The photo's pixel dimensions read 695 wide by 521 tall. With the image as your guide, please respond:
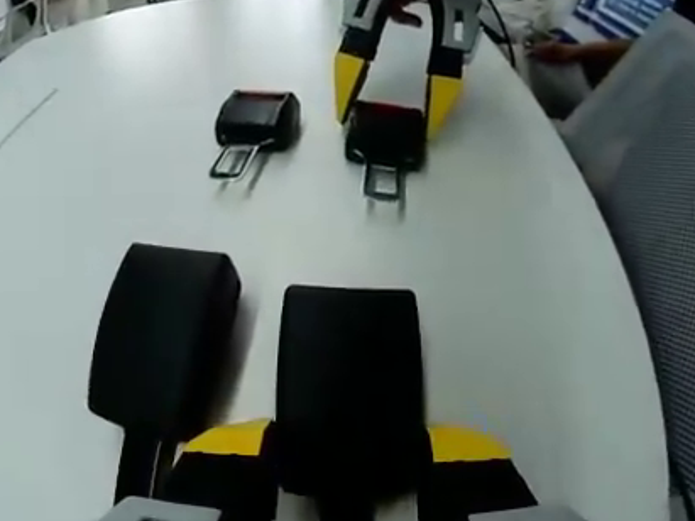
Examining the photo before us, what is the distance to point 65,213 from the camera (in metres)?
0.182

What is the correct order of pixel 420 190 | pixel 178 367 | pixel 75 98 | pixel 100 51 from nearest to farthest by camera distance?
pixel 178 367, pixel 420 190, pixel 75 98, pixel 100 51

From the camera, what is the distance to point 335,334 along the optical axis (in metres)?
0.115

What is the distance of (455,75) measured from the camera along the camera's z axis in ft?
0.697

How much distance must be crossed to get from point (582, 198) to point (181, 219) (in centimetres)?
27.6

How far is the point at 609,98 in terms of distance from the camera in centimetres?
22.7

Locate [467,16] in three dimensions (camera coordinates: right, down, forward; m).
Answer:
(0.085, -0.170, 0.197)

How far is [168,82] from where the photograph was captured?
0.287m

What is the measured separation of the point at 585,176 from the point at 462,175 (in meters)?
0.134

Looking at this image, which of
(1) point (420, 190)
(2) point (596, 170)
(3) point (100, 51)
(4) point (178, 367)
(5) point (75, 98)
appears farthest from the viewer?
(3) point (100, 51)

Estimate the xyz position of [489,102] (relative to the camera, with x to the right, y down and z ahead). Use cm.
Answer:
(13.5, -14.9, 29.6)

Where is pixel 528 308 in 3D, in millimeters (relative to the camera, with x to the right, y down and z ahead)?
(94, 25, 168)

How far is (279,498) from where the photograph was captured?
111 millimetres

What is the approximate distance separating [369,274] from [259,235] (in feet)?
0.198

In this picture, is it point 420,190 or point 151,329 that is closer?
point 151,329

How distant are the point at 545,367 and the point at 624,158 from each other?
0.193 meters

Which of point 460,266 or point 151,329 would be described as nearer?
point 151,329

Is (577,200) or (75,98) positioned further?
(75,98)

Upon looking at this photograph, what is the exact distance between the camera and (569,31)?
50.76 inches

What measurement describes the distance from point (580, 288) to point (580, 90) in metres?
0.892

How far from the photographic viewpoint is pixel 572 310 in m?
0.169

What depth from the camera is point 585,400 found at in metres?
0.138

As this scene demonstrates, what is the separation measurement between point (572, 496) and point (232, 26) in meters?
0.572
